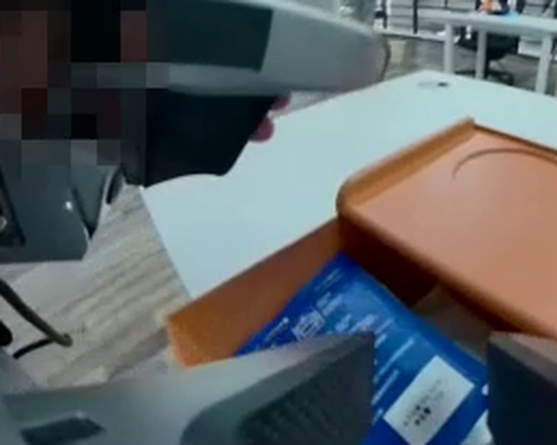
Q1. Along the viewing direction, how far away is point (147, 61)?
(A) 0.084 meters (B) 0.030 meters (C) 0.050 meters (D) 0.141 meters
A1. A

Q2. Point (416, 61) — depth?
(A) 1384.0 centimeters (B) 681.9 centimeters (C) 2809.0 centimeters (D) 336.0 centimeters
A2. D

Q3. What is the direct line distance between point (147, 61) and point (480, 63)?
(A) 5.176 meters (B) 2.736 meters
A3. B

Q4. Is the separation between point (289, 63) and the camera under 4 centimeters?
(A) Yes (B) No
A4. B

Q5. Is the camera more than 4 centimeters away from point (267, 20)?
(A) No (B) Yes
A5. B

